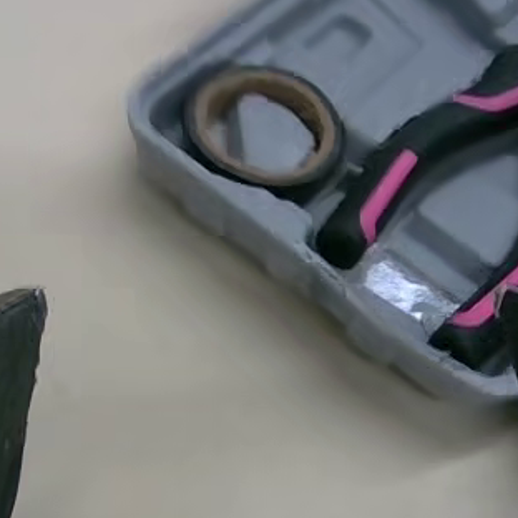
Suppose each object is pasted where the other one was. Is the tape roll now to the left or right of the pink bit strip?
right
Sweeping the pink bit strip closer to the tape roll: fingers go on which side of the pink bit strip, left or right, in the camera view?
right
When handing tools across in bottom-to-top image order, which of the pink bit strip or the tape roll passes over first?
the pink bit strip
